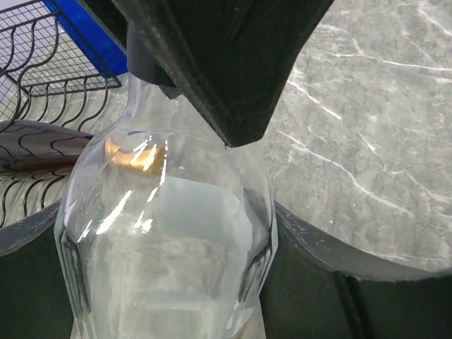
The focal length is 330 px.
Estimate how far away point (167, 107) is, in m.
0.09
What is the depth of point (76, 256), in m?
0.10
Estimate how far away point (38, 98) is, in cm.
54.6
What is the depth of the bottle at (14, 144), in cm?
39.4
